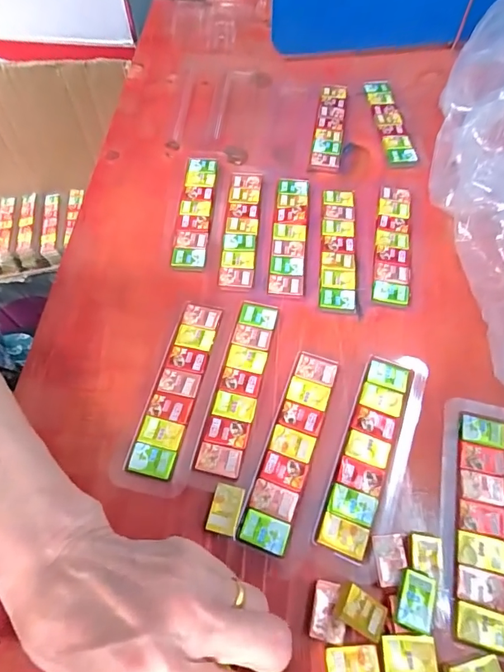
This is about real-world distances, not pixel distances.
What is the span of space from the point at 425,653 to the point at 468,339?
18.7 centimetres

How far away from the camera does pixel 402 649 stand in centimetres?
21.0

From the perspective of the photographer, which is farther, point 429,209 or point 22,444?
point 429,209

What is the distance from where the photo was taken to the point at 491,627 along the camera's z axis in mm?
215

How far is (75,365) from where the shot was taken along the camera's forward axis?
0.950 feet

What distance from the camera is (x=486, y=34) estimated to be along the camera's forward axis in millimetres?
356

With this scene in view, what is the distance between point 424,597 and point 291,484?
0.276ft

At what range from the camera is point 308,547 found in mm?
232

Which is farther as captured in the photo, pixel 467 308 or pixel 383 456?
pixel 467 308

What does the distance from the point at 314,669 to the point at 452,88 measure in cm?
45.8

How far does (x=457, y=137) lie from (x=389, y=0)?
0.492 m

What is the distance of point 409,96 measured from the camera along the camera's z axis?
1.566ft

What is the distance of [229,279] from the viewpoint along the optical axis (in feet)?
1.046

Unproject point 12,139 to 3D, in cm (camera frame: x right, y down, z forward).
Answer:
(-38.3, -31.5, 67.3)

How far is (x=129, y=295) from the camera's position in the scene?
1.037 ft

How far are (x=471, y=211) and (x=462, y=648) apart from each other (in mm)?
271

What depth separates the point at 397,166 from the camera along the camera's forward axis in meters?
0.392

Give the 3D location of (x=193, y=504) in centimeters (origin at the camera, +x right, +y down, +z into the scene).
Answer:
(-3.3, 9.5, 24.2)

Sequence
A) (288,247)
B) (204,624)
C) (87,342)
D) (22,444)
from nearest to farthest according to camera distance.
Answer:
(204,624)
(22,444)
(87,342)
(288,247)

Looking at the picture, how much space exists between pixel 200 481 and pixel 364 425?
0.104 meters

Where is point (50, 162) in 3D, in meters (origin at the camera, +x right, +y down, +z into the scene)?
(-0.339, -0.292, 0.710)

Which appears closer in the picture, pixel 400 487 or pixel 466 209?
pixel 400 487

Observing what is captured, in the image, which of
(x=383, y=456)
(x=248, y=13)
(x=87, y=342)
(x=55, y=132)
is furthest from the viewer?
(x=55, y=132)
